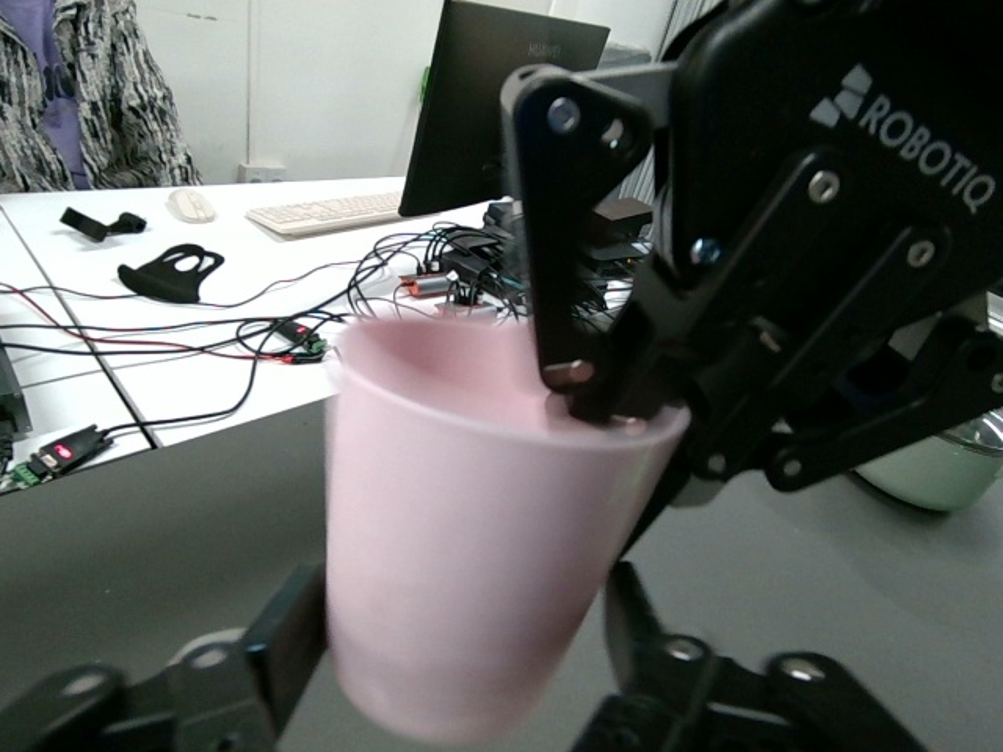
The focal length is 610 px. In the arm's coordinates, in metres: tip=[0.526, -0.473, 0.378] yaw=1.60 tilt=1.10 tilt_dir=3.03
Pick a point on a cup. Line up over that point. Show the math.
Cup: pixel (486, 508)
Spot straight below the gripper: (468, 612)
Offset right in the picture ≈ -0.010 m (measured parallel to the ground, though from here the point appears right of the landing spot)
Offset up in the picture ≈ -0.026 m (measured parallel to the ground, though from here the point appears above the landing spot)
Picture right, in the arm's axes = (cos(yaw), sin(yaw)) = (cos(1.60), sin(1.60)) = (-0.029, 1.000)
Picture up, in the arm's axes = (-sin(yaw), cos(yaw)) = (-1.000, -0.029)
Move = offset right × picture right + offset up × picture up = -0.010 × (-0.029, 1.000) + (-0.026) × (-1.000, -0.029) = (0.026, -0.009) m
New position = tip + move = (0.526, -0.473) + (0.026, -0.009) = (0.552, -0.482) m
Length of the move = √(0.026² + (-0.009)²) = 0.028 m
Lined up before moving (within 0.02 m)? 0.028 ≥ 0.02, so no
